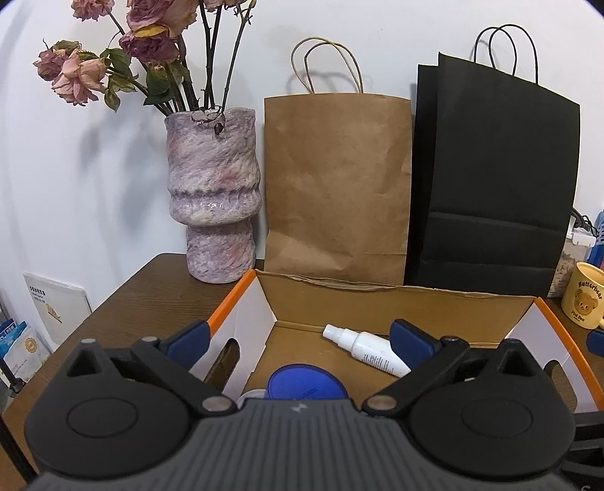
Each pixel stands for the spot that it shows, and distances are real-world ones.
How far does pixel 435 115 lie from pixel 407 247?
0.187 metres

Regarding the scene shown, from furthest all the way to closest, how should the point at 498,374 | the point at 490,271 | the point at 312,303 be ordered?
the point at 490,271, the point at 312,303, the point at 498,374

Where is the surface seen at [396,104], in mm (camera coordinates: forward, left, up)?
(319, -126, 195)

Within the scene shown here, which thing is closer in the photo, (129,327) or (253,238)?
(129,327)

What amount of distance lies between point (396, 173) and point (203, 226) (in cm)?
26.0

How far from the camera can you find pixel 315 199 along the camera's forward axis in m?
0.376

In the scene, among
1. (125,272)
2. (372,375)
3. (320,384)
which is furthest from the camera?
(125,272)

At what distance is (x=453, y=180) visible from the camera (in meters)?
0.293

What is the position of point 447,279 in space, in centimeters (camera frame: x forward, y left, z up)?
(34.0, -19.6, -3.6)

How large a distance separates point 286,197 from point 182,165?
150 mm

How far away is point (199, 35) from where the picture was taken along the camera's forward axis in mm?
341

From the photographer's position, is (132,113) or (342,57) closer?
(342,57)

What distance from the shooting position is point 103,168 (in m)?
0.463

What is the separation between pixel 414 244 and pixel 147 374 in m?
0.353

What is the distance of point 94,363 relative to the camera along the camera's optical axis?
0.070 metres

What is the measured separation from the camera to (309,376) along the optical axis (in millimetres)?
218

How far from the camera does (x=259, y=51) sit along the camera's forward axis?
351 millimetres

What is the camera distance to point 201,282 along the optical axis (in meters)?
0.398

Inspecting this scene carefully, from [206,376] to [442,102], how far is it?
0.360m

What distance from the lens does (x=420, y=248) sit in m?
0.338

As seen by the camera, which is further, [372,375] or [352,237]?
[352,237]

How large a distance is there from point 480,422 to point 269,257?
385 millimetres

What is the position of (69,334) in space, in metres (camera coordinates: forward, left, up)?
(0.710, 0.813, -0.289)
